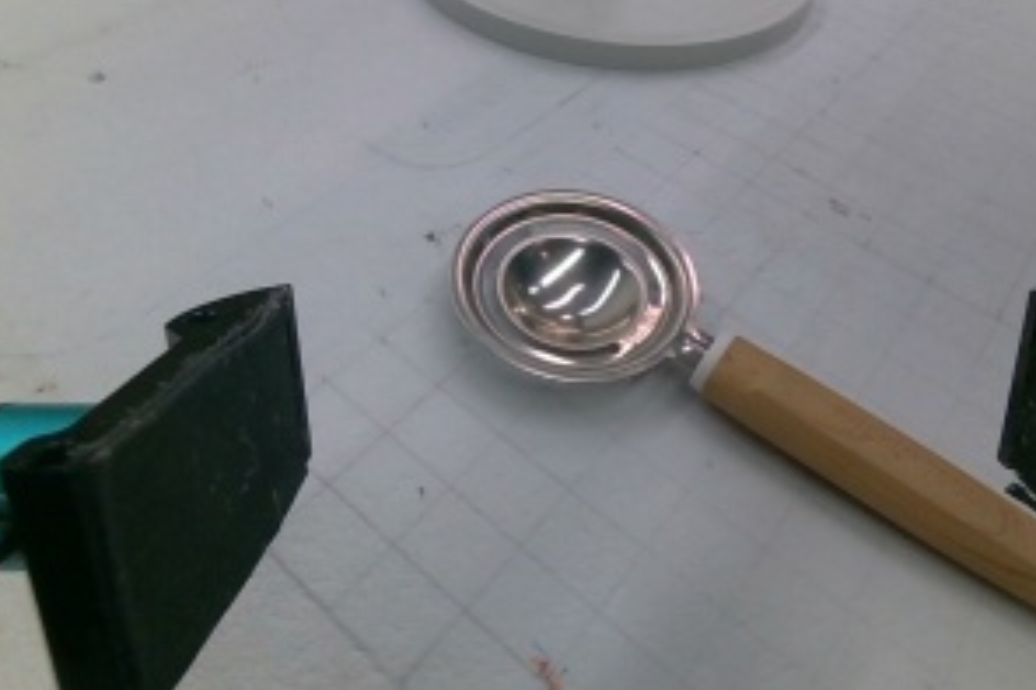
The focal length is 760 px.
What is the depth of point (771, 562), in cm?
18.8
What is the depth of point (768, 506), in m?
0.198
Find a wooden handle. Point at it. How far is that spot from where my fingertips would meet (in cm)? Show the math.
Where the fingertips would meet: pixel (642, 329), depth: about 11.4 cm
Wooden handle: pixel (827, 432), depth: about 19.3 cm
Ahead = object depth - fingertip depth = 19.3 - 11.4 = 7.9 cm
Right of the fingertips: about 5.4 cm
Down from the fingertips: about 3.1 cm
Total distance = sqrt(ahead^2 + right^2 + down^2) = sqrt(7.9^2 + 5.4^2 + 3.1^2) = 10.1 cm
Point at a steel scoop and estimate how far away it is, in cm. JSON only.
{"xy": [575, 274], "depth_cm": 22.8}
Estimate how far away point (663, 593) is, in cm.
18.1
